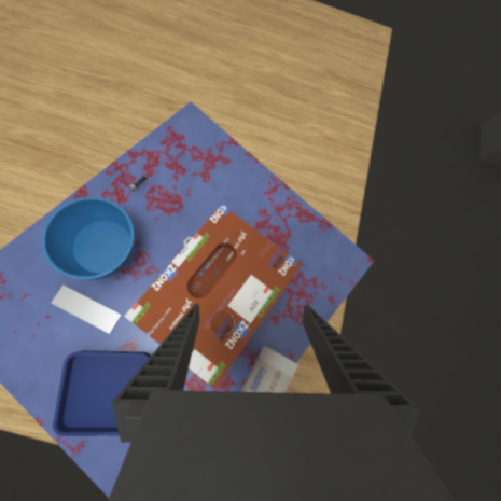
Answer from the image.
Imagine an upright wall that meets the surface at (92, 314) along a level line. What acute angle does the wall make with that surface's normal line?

~0 degrees

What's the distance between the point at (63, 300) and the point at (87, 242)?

~7.4 centimetres

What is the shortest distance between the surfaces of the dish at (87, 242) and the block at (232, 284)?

~4.8 centimetres

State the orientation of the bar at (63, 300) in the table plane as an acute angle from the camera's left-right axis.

~26 degrees

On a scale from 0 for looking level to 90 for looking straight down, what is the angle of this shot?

~71 degrees

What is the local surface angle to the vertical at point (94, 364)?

~90 degrees

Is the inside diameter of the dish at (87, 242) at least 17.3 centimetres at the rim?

No

